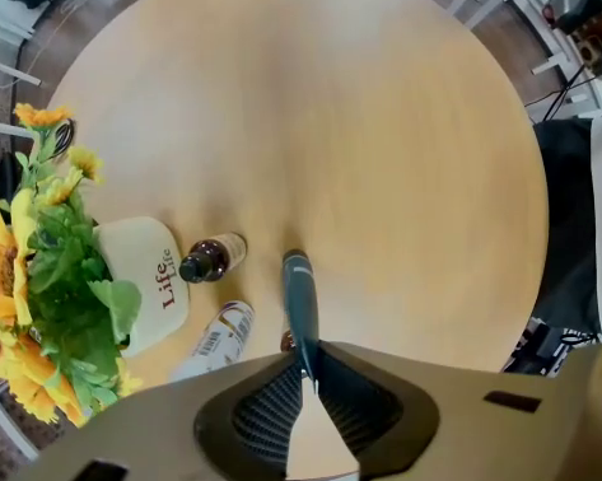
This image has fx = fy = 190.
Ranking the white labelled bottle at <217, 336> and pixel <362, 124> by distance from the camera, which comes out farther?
pixel <362, 124>

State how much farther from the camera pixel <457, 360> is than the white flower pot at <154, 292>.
75 mm

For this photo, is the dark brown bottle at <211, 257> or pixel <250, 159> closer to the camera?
the dark brown bottle at <211, 257>

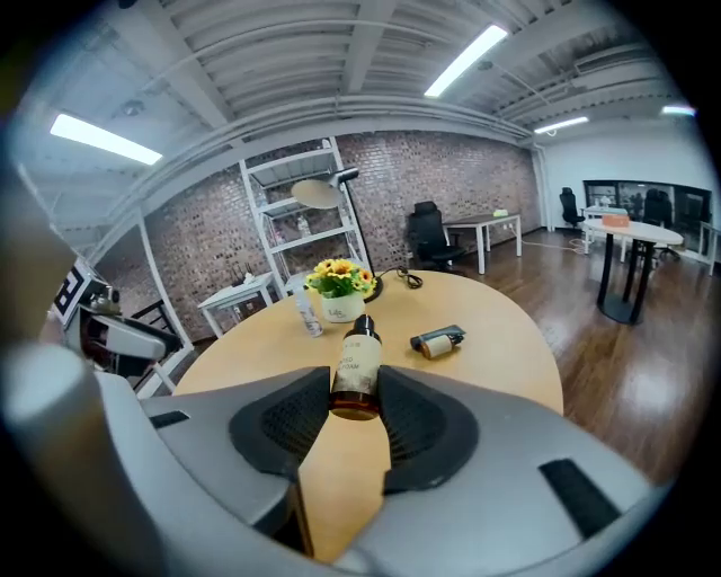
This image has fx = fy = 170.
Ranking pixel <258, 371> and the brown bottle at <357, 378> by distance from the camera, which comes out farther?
pixel <258, 371>

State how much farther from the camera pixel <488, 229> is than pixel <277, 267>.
523 mm

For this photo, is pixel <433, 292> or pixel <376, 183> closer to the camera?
pixel <433, 292>

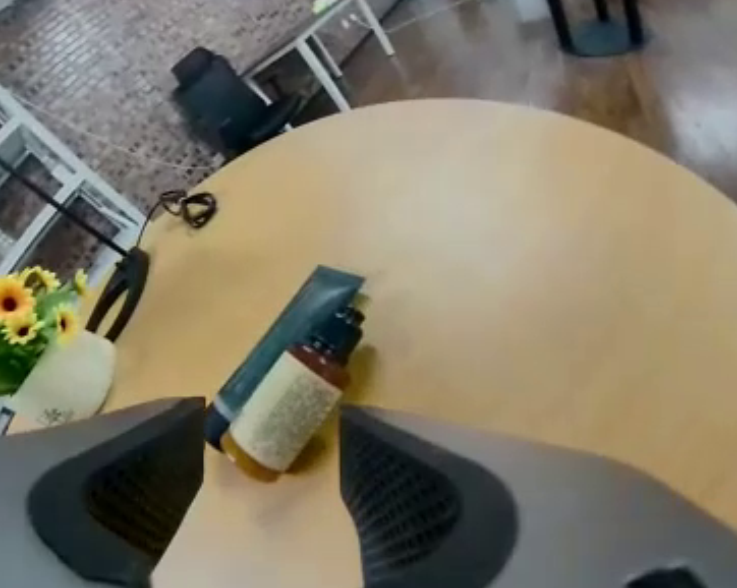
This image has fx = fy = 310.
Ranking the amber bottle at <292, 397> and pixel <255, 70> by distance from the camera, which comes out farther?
pixel <255, 70>

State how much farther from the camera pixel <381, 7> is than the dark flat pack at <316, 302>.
3220 mm

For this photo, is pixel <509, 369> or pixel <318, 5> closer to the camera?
pixel <509, 369>

